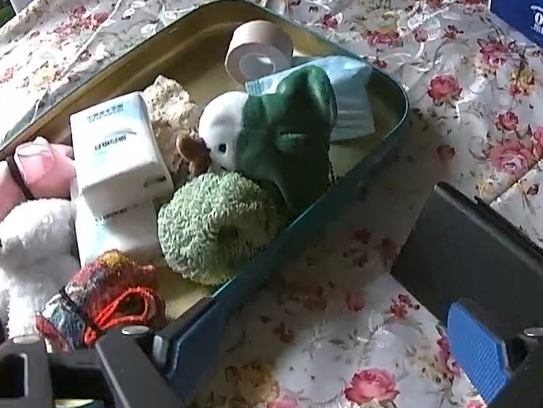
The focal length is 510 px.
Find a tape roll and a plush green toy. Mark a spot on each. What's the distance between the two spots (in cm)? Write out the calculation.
Tape roll: at (260, 48), depth ≈ 34.2 cm
Plush green toy: at (271, 137), depth ≈ 26.5 cm
Difference in the image plane ≈ 7.3 cm
Depth difference = 34.2 - 26.5 = 7.7 cm
Straight-line distance = √(difference in the image plane² + depth difference²) = √(7.3² + 7.7²) = 10.6 cm
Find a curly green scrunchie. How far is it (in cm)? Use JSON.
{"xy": [219, 218], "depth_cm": 23.9}
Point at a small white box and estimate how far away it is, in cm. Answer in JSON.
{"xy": [122, 170], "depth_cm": 25.7}
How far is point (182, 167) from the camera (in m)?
0.278
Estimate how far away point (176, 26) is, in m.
0.376
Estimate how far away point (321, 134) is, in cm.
27.5
